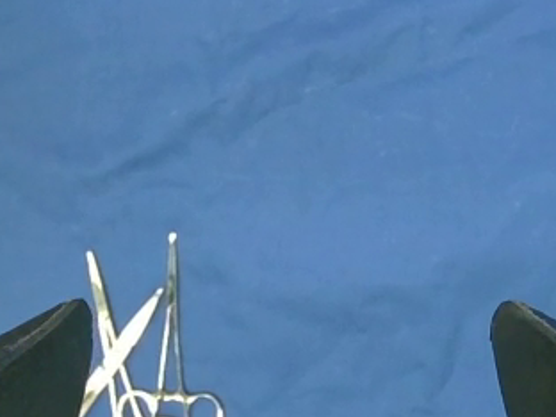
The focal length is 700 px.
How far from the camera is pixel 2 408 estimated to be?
4.15 inches

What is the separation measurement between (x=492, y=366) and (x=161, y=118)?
0.799ft

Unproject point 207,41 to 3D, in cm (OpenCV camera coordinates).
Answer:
(-4.2, -9.9, 42.4)

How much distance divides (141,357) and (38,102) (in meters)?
0.173

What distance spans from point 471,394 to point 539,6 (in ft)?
0.720

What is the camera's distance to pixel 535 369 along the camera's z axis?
12.3 centimetres

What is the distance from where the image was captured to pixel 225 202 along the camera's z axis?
423mm

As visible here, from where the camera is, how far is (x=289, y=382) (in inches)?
16.39

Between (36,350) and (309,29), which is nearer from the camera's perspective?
(36,350)

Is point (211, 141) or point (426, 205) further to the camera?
point (211, 141)

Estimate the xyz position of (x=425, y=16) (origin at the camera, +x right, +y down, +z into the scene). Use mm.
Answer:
(83, -107, 396)

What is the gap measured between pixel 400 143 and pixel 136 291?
0.604ft

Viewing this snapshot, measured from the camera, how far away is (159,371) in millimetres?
434

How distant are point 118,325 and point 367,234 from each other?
16.6cm

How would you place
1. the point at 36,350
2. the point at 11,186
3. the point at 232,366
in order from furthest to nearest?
the point at 11,186 → the point at 232,366 → the point at 36,350

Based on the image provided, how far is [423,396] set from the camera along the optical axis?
39.9 centimetres

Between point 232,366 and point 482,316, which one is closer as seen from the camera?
point 482,316

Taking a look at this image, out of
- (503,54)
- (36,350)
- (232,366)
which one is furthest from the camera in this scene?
(232,366)

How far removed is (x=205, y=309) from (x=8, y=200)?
14.8 centimetres

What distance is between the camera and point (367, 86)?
0.403m

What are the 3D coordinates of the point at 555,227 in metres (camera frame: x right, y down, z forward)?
(0.153, 0.010, 0.381)

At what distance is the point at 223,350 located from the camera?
42.5 cm

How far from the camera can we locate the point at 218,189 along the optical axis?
42.4cm
